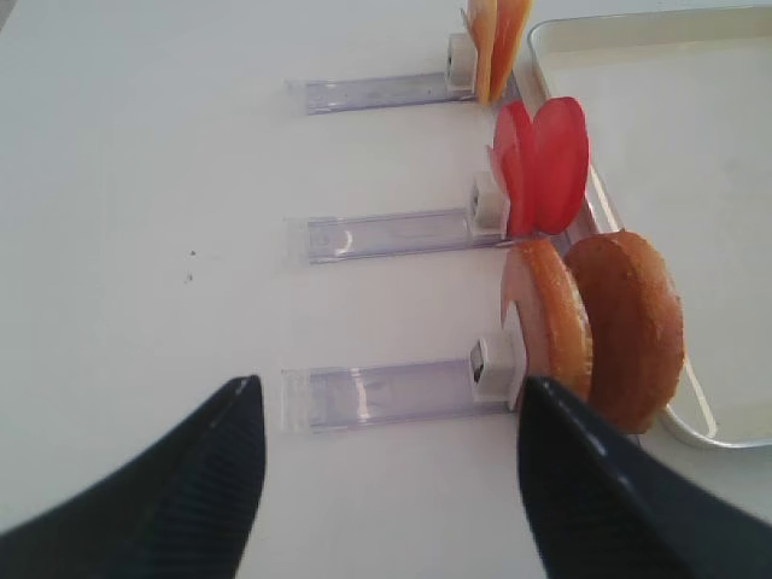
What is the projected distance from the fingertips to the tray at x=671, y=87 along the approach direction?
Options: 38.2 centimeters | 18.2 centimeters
38.2 centimeters
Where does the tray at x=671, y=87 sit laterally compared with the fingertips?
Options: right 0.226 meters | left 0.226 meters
right 0.226 meters
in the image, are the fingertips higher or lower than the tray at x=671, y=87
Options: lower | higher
lower
